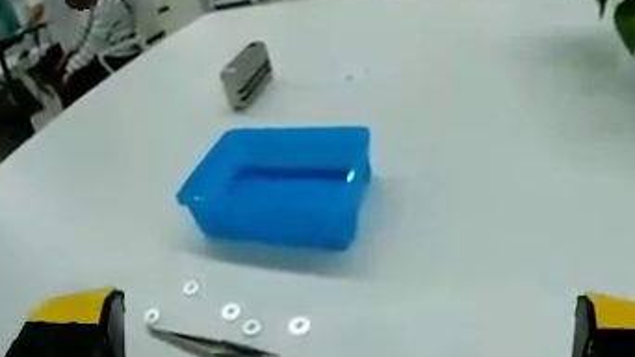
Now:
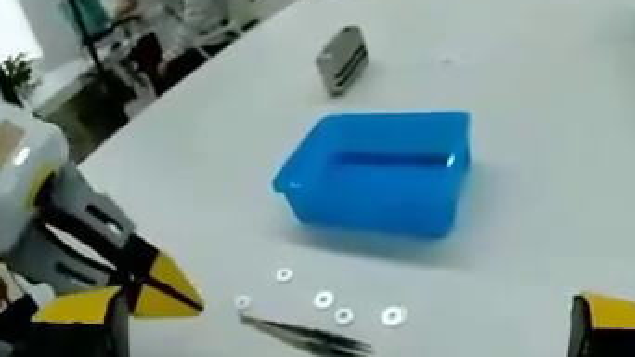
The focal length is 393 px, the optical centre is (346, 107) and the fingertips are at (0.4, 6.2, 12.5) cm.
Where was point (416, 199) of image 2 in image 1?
[318, 212]
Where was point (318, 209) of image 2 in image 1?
[222, 222]
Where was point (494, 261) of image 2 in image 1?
[397, 270]
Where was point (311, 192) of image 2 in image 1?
[215, 205]
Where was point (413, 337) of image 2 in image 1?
[318, 346]
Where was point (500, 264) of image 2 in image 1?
[403, 274]
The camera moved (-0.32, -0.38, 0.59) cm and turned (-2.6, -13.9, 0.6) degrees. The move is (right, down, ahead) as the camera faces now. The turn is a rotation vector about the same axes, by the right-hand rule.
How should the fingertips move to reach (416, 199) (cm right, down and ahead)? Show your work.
Same point in image 1: (318, 212)
Lens distortion: small
With the camera's turn undone = (318, 212) rotated by (2.6, 13.9, -0.6) degrees = (415, 194)
Parallax in y = 194 - 199 = -5 px, too small to triangulate
Depth by eye ≈ 29.6 cm
Right of the camera ≈ 5.5 cm
Down from the camera ≈ 7.2 cm
Offset = (right, down, depth) - fingertips = (5.5, 7.2, 29.6) - (0.4, 6.2, 12.5) = (5.1, 1.0, 17.1) cm
Between the fingers? no
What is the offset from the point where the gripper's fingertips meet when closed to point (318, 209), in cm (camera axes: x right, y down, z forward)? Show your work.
Same point in image 1: (222, 222)
Lens distortion: too large to triangulate
Depth by eye ≈ 35.7 cm
Right of the camera ≈ -2.6 cm
Down from the camera ≈ 9.5 cm
Offset = (right, down, depth) - fingertips = (-2.6, 9.5, 35.7) - (0.4, 6.2, 12.5) = (-3.0, 3.3, 23.2) cm
Between the fingers? no
